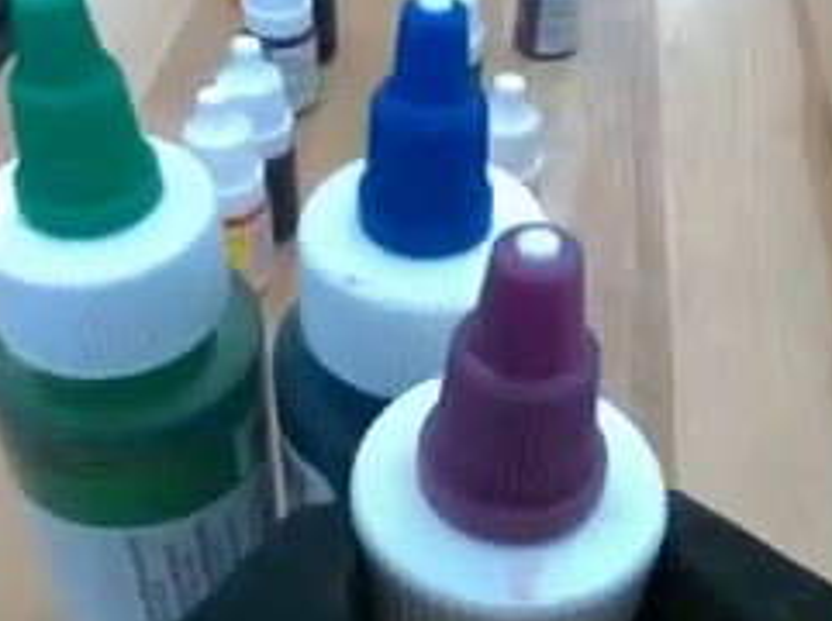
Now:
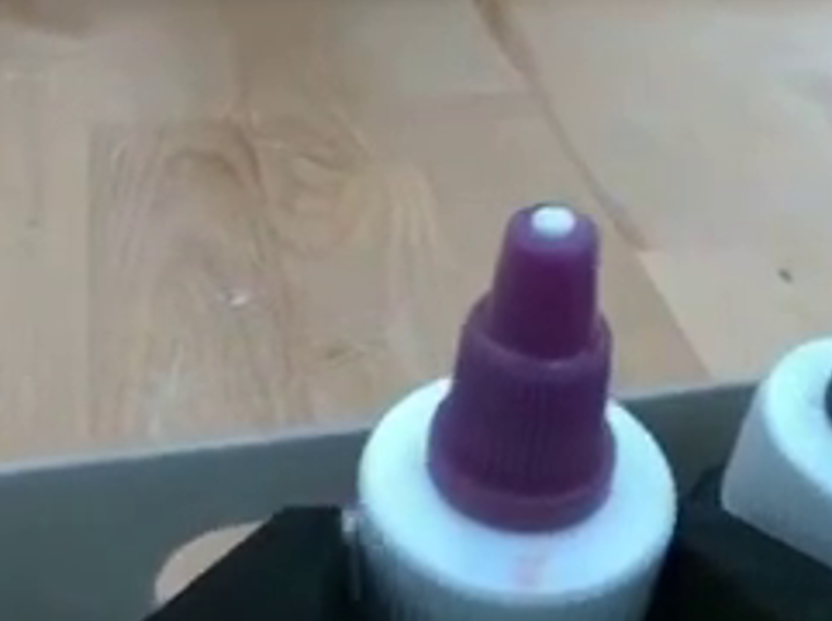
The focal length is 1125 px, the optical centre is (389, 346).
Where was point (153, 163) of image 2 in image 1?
out of view
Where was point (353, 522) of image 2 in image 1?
on the gripper
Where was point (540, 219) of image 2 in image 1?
moved
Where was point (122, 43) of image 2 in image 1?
out of view
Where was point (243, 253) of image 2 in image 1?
out of view
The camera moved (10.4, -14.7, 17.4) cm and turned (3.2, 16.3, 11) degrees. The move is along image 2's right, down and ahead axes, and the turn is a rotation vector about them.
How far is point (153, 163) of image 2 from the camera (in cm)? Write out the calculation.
Same point in image 1: out of view, so can't triangulate
Depth ≈ 30.9 cm
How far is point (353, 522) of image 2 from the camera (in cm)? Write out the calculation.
Same point in image 1: it moves with the camera, so can't triangulate
Depth ≈ 9.6 cm
